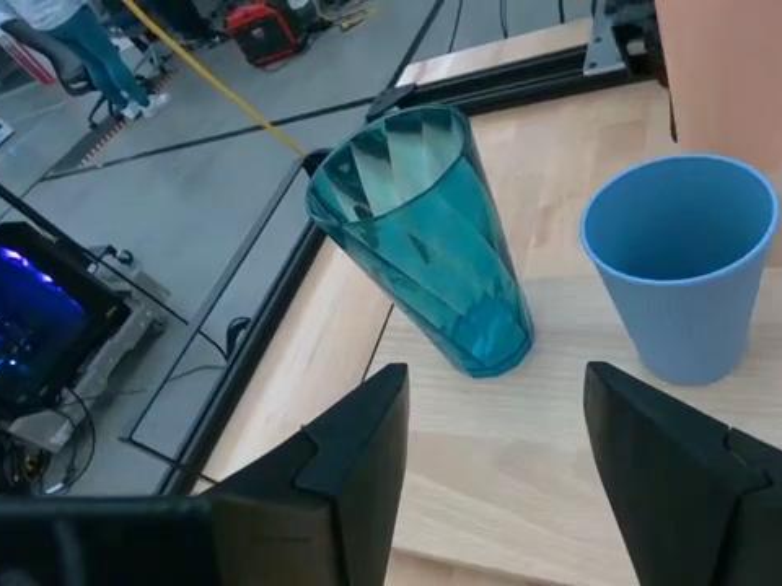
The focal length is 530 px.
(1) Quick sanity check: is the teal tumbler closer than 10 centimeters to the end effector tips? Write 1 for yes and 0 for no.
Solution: 0
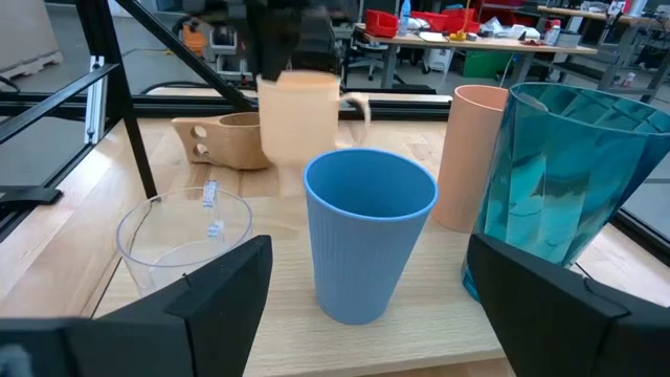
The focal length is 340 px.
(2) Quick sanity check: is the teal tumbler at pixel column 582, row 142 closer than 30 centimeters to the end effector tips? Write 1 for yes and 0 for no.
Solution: 1
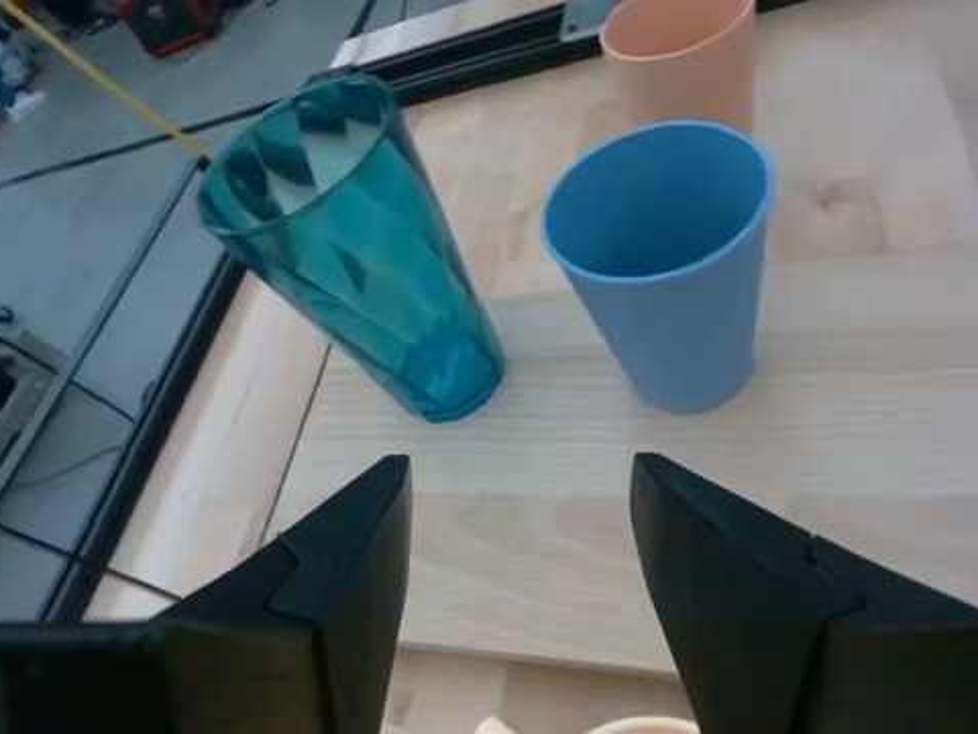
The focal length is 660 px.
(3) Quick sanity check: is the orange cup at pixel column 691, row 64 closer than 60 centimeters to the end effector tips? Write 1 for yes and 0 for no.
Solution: 1
